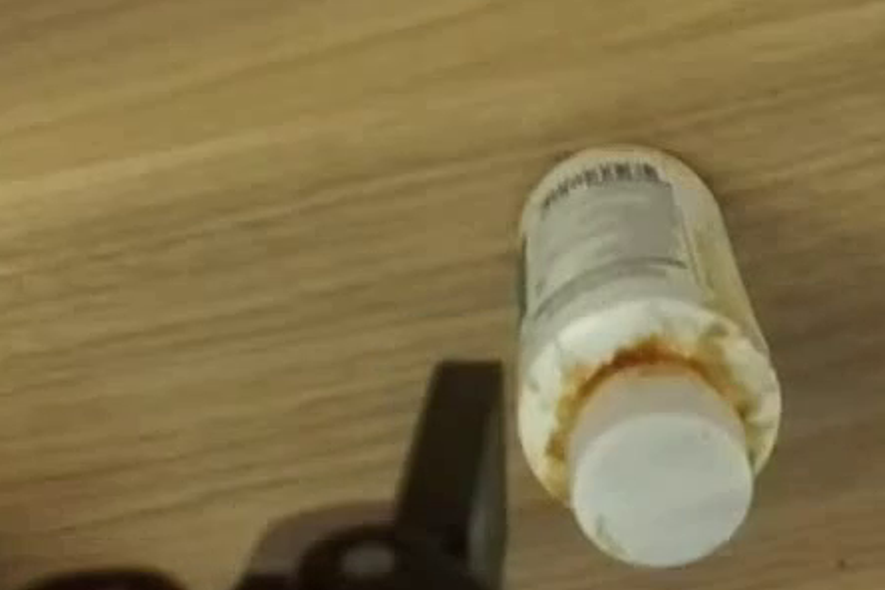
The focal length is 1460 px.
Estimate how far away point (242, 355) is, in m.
0.305
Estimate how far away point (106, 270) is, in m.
0.296
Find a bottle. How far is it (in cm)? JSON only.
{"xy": [648, 377], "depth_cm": 21.7}
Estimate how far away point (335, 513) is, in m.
0.315
